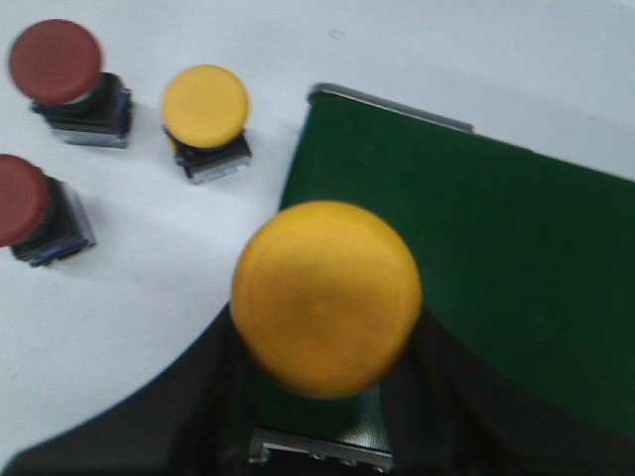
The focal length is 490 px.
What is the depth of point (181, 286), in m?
0.269
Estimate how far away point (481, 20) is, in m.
0.333
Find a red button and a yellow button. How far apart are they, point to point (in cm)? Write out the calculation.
Red button: at (56, 54), depth ≈ 20.7 cm
Yellow button: at (205, 101), depth ≈ 21.3 cm
Difference in the image plane ≈ 6.4 cm
Depth difference = 21.3 - 20.7 = 0.6 cm
Distance = √(difference in the image plane² + depth difference²) = √(6.4² + 0.6²) = 6.4 cm
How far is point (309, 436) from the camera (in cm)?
19.8
